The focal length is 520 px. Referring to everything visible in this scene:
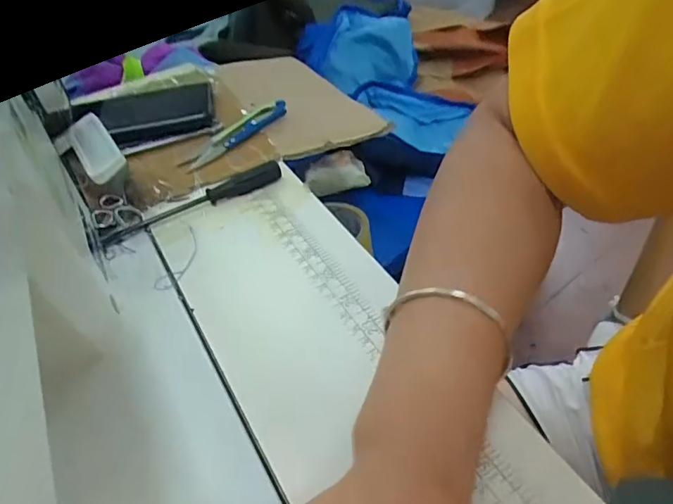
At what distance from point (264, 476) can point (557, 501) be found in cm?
13.7

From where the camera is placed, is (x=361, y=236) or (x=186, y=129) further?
(x=361, y=236)

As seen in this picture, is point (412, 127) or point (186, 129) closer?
point (186, 129)

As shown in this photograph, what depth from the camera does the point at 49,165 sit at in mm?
364

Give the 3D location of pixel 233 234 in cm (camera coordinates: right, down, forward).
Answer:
(-7.5, -1.3, 38.1)

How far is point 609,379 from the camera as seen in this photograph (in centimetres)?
40.6

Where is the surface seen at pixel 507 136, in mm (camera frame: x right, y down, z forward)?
(92, -62, 282)

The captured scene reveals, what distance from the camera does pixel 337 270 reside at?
34.8 centimetres

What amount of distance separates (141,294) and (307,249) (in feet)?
0.375

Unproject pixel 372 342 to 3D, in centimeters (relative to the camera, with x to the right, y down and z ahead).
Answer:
(2.1, 5.3, 30.5)

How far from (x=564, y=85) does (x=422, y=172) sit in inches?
20.31

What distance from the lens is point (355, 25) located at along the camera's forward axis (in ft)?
2.718

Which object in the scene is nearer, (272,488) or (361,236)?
(272,488)

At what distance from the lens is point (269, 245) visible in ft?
1.228

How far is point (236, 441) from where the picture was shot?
27.4 cm

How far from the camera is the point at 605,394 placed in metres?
0.401

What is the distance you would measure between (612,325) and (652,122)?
1.702ft

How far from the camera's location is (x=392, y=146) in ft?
2.246

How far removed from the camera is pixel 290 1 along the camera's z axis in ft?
2.964

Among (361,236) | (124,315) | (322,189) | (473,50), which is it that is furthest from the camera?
(473,50)

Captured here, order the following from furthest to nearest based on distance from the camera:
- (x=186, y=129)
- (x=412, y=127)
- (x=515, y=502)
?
1. (x=412, y=127)
2. (x=186, y=129)
3. (x=515, y=502)

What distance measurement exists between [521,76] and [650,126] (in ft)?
0.232

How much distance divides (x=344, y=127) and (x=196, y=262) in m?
0.187
